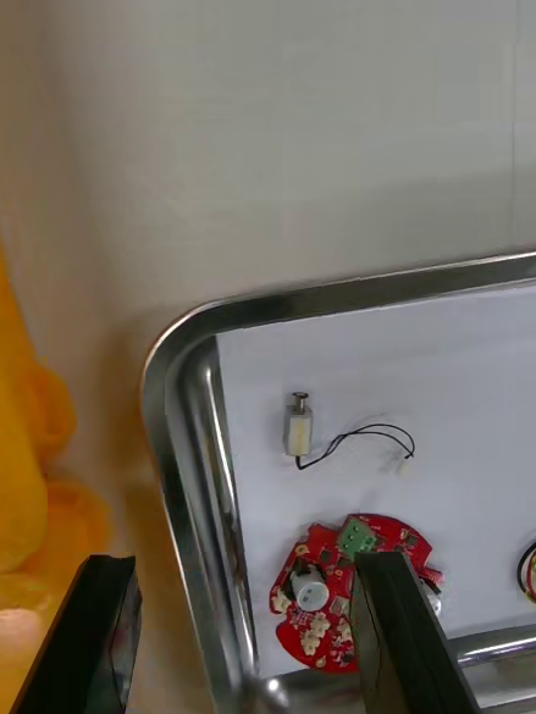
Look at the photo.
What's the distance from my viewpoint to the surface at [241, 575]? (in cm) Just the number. 24.7
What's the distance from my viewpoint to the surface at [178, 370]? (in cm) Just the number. 18.3
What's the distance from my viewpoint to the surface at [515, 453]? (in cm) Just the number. 24.7
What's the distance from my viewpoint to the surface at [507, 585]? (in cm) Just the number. 27.9
